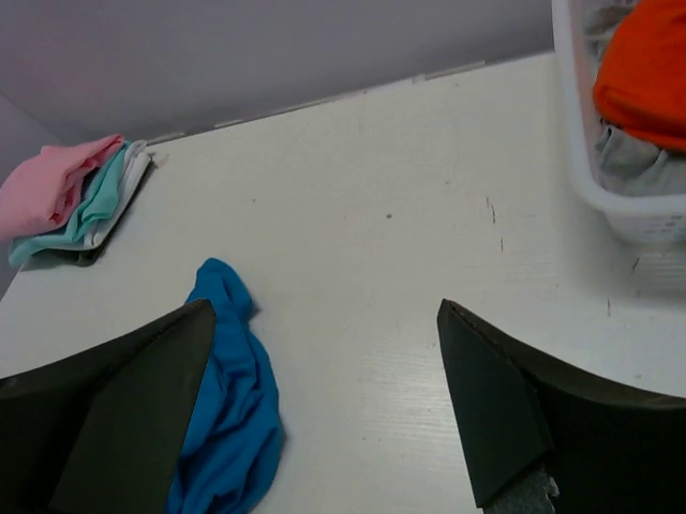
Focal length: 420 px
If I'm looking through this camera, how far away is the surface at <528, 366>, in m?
0.088 m
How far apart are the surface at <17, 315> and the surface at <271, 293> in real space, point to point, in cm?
50.2 cm
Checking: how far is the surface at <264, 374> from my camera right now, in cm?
42.1 cm
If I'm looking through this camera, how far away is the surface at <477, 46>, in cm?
53.5 cm
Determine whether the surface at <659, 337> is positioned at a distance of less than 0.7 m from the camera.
yes
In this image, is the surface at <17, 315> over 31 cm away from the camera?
yes
